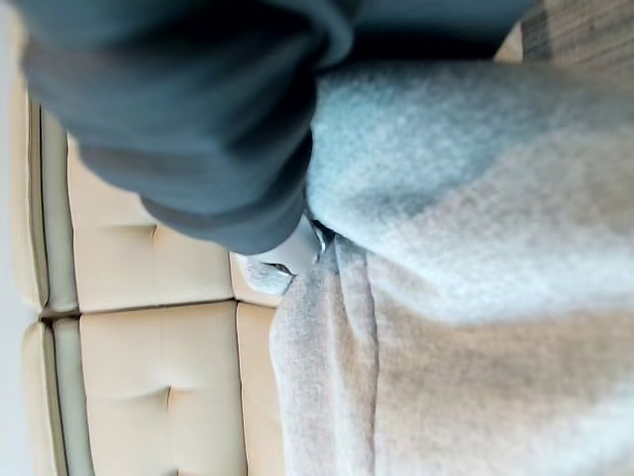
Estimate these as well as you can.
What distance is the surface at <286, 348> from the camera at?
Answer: ~0.102 m
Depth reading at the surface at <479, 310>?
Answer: ~0.086 m
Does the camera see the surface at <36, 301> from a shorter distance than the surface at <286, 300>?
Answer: no
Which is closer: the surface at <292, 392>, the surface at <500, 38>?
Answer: the surface at <500, 38>
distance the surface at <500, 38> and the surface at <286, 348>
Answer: ~0.096 m
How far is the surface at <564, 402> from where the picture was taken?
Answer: ~0.073 m
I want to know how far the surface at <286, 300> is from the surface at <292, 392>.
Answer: ~0.030 m
